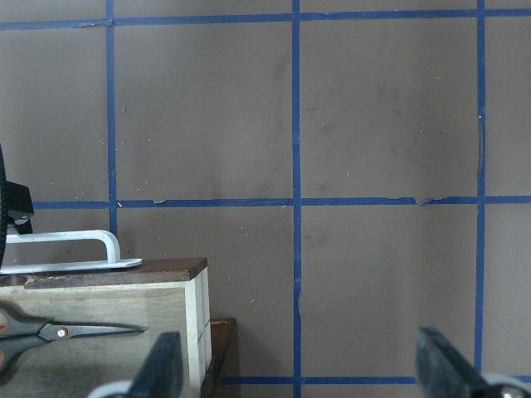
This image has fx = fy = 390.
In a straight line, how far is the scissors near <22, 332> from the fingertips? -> That's about 28.6 cm.
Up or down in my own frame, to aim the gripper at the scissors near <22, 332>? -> Shift down.
